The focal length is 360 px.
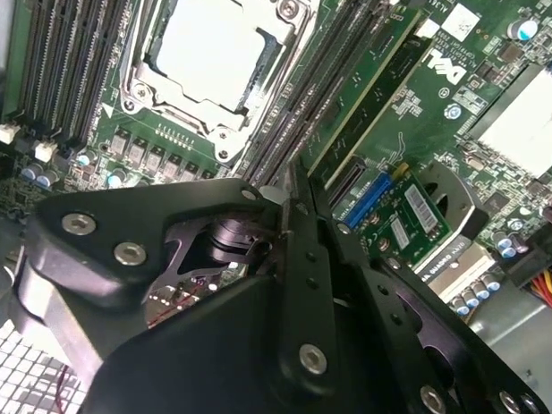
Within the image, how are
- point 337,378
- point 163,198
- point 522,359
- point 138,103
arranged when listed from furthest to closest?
point 522,359 > point 138,103 > point 163,198 > point 337,378

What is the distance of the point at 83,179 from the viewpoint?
0.707ft

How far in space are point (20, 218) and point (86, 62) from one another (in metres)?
0.12

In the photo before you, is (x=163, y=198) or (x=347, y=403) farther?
(x=163, y=198)

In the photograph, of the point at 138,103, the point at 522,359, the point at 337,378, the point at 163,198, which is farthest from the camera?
the point at 522,359

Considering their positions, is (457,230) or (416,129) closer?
(457,230)

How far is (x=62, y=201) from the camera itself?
76mm

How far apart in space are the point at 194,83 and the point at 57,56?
70mm

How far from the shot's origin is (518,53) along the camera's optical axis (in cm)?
16.5

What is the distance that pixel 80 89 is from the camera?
0.19 m

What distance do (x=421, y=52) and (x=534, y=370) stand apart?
19.3cm

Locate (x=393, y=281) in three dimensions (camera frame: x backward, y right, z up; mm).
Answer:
(-118, 39, -25)

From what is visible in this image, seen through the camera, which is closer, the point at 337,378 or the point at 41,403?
the point at 337,378

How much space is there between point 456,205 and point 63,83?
7.92 inches

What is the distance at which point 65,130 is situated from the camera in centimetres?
19.6

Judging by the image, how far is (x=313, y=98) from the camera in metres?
0.18

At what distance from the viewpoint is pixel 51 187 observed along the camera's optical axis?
0.722 feet

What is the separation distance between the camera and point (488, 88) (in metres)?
0.18

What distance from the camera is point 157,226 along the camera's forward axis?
3.29 inches

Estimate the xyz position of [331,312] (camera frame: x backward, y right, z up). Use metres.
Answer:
(-0.079, 0.012, -0.024)

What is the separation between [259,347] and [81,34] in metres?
0.17

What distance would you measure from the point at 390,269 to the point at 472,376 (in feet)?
0.13

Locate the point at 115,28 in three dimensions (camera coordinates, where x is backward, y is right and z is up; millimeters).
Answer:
(-168, -77, 86)
